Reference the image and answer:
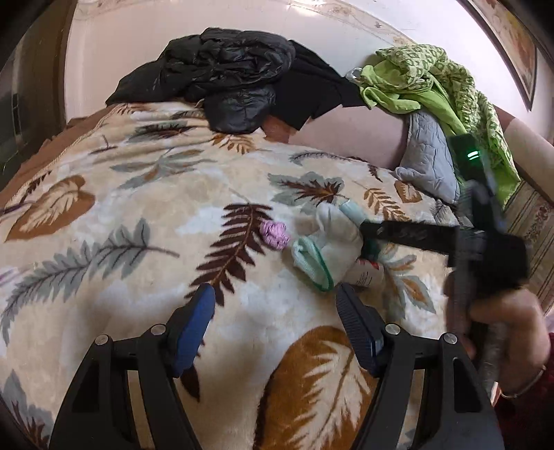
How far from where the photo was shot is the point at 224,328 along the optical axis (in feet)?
0.497

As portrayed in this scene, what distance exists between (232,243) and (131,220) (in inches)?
4.36

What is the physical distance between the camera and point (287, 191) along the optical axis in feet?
1.071

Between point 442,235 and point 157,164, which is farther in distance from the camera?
point 157,164

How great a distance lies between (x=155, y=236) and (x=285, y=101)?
48.3 cm

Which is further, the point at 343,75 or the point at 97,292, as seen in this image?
the point at 343,75

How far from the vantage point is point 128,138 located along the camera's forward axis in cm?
31.9

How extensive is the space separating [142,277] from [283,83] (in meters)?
0.557

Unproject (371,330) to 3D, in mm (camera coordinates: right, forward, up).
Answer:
(36, 70, -38)

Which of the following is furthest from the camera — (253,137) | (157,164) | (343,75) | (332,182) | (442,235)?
(343,75)

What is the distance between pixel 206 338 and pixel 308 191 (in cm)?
27.0

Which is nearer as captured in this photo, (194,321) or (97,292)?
(194,321)

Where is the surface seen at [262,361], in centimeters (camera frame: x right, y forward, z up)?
(-1.0, 13.8, -9.8)

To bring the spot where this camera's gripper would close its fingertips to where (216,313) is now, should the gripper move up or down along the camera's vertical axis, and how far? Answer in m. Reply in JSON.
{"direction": "down", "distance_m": 0.032}

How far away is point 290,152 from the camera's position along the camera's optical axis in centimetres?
46.4

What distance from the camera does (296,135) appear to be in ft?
1.773

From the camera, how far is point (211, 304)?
0.108 meters

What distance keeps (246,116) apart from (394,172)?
0.454m

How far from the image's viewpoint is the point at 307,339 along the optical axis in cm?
16.2

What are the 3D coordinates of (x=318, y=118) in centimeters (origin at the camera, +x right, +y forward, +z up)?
(11.6, 52.3, 30.9)

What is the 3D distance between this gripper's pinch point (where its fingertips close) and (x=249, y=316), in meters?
0.055

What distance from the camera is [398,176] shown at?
0.548 meters

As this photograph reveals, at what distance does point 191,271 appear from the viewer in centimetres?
18.0

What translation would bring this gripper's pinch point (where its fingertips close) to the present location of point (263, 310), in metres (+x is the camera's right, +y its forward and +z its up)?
(-0.011, 0.043, -0.034)

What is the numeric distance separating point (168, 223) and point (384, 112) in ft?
2.315

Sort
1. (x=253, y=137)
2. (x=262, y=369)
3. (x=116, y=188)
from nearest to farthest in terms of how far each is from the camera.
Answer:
(x=262, y=369)
(x=116, y=188)
(x=253, y=137)

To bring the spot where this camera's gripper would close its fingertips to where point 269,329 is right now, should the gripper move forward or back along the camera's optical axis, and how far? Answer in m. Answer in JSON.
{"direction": "forward", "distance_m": 0.031}
